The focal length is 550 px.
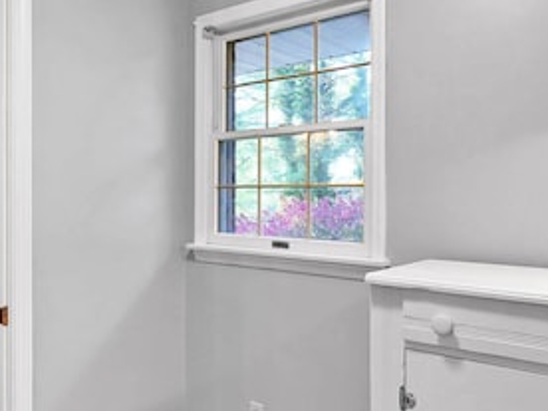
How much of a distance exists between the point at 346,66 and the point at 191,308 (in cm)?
130

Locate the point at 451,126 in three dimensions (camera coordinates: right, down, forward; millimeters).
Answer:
(589, -263, 1839)

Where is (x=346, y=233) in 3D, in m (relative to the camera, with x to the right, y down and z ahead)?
(0.28, 0.11, 2.17)

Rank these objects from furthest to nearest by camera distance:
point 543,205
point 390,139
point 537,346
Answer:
point 390,139
point 543,205
point 537,346

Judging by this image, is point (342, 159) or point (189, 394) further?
point (189, 394)

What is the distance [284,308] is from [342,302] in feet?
0.91

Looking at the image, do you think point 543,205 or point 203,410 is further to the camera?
point 203,410

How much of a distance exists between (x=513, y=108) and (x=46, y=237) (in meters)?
1.69

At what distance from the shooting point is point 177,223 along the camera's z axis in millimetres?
2576

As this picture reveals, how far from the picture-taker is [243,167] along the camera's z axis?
2529mm

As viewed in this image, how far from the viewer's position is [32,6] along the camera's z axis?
2014 millimetres

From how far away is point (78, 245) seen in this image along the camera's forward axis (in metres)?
2.18

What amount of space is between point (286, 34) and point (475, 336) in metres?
1.50

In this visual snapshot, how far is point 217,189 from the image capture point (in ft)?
8.53

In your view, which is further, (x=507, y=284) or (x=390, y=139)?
(x=390, y=139)

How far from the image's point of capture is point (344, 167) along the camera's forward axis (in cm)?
217

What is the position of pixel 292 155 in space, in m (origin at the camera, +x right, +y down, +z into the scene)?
(0.08, -0.21, 2.35)

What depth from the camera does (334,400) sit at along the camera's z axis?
6.89 feet

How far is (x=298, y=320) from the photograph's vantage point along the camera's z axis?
221cm

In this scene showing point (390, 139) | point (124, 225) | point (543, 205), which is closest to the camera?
point (543, 205)

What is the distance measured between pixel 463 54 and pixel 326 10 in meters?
0.63

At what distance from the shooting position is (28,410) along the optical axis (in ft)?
6.61

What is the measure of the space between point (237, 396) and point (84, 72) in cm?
150
